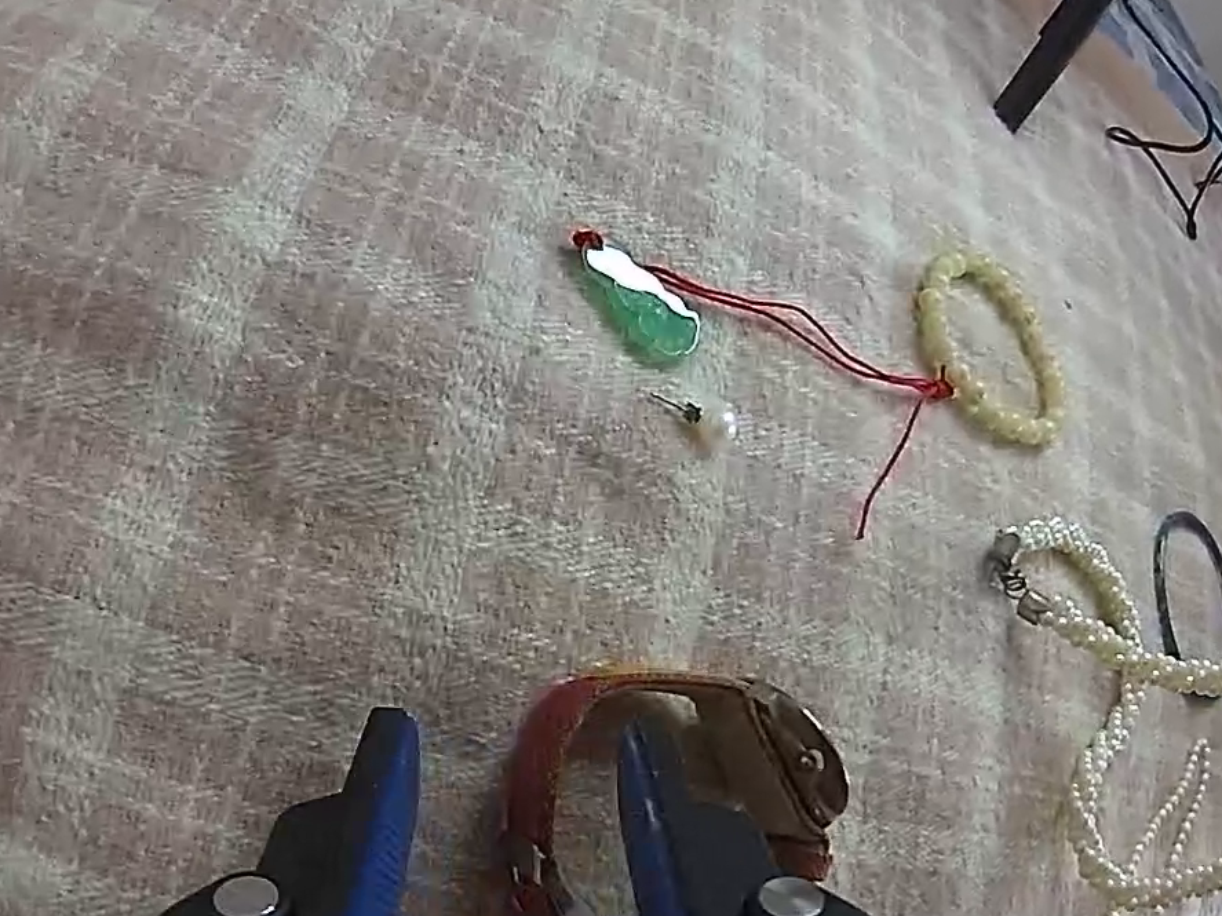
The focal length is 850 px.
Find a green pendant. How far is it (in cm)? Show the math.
Position in the image: (659, 327)
Edge pixels: (579, 248), (686, 355)
Apparent span = √((686 − 579)² + (355 − 248)²) = 151 px
True span ≈ 3.2 cm
Distance = focal length × true span ÷ apparent span = 850 × 3.2 ÷ 151 = 18.0 cm
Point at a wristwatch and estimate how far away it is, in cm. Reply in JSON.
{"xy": [773, 750], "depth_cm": 13.8}
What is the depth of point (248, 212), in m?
0.145
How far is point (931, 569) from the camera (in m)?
0.185
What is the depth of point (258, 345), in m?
0.140
